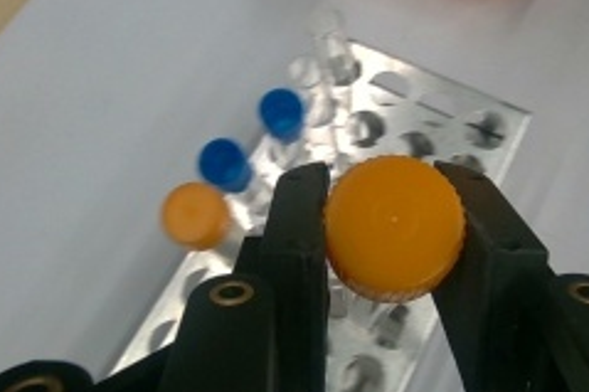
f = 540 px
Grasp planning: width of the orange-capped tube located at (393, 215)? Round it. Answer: 0.02 m.
